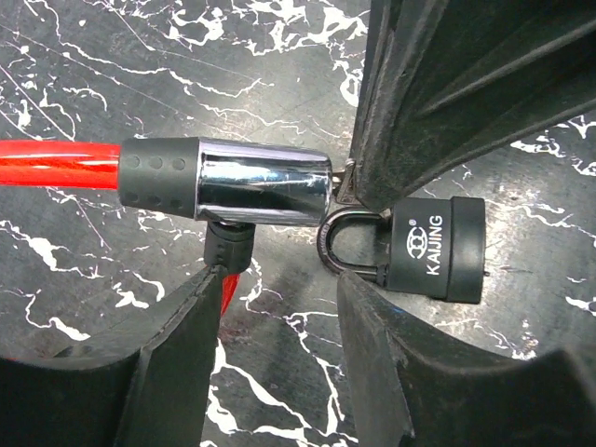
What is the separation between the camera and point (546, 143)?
0.792 ft

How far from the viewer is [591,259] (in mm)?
228

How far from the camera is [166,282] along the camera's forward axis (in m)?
0.252

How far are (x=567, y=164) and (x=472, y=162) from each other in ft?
0.174

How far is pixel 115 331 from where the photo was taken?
3.32 inches

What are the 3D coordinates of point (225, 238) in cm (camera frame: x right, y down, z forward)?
(-2.4, 0.5, 13.6)

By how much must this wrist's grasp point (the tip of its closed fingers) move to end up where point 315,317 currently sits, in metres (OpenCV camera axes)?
(0.018, 0.036, 0.090)

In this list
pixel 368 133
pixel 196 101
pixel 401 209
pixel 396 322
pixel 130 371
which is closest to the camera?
pixel 130 371

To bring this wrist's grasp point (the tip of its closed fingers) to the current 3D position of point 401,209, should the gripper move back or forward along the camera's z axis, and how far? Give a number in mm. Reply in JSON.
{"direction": "forward", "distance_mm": 72}

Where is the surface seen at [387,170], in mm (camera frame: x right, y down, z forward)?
(28, -16, 126)

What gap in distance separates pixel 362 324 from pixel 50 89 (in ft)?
0.971

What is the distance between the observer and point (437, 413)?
0.176 feet

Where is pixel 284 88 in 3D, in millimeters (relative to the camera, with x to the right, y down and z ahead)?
(-9, -89, 265)

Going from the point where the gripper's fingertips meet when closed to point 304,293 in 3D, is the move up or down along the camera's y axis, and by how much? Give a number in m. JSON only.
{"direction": "down", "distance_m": 0.023}

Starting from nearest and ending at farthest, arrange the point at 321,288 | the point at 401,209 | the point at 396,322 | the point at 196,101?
the point at 396,322
the point at 401,209
the point at 321,288
the point at 196,101

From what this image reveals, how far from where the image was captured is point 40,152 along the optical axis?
10.8cm

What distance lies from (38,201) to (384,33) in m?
0.262

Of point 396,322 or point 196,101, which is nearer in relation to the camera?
point 396,322

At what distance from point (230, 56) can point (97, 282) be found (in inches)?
6.89

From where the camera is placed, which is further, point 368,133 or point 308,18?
point 308,18

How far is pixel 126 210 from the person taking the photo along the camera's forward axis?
262 millimetres

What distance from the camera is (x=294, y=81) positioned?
0.869 feet

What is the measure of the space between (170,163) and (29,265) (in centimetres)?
21.7

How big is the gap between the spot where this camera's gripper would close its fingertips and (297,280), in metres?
0.096

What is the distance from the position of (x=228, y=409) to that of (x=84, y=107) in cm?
22.6

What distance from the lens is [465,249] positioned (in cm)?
20.8

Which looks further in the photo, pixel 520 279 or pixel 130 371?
pixel 520 279
